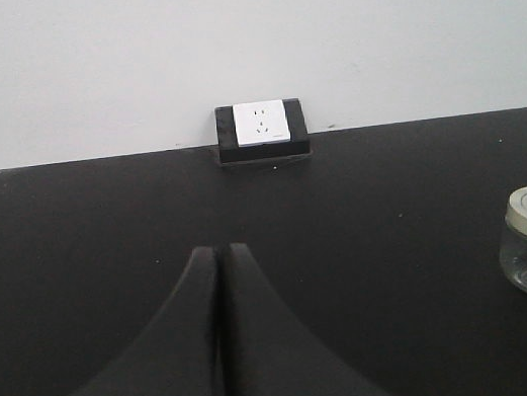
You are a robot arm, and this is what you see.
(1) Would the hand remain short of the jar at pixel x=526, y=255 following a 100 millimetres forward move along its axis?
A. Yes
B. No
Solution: A.
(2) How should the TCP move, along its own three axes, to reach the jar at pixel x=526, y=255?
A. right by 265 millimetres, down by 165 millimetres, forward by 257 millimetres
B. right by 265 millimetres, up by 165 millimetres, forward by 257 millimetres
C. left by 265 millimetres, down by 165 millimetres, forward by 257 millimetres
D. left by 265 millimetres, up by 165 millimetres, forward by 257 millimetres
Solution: A.
